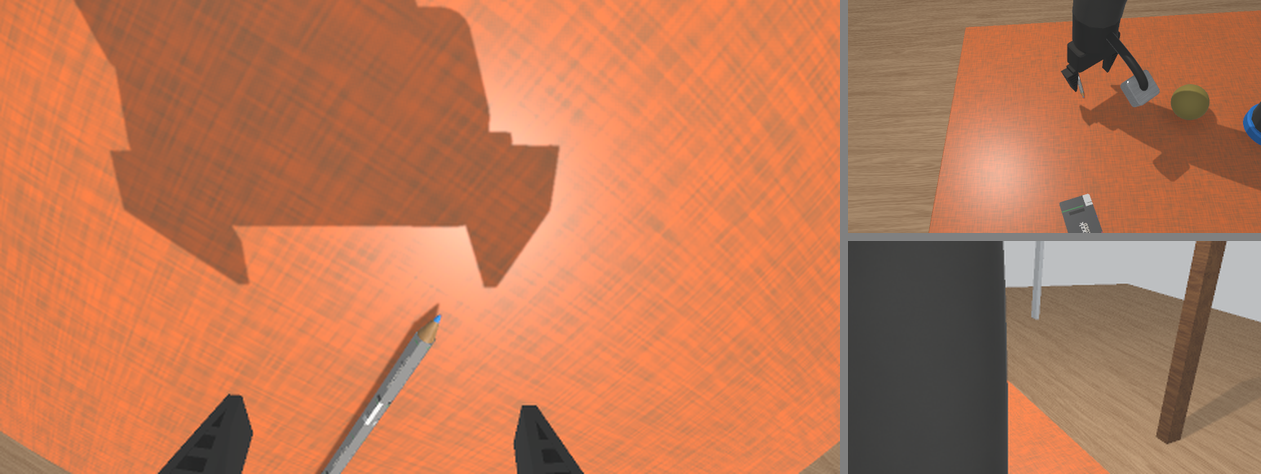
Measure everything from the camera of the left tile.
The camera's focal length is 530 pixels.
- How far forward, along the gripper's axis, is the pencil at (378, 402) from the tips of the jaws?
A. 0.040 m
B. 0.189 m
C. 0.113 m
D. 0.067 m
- A
